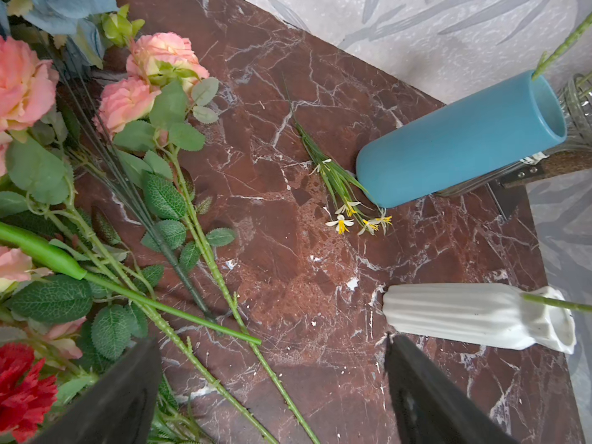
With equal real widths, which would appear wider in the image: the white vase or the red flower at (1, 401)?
The red flower.

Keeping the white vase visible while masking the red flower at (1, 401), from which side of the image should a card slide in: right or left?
Left.

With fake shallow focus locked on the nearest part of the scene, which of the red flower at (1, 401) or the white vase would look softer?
The white vase.

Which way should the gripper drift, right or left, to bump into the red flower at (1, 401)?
Left.

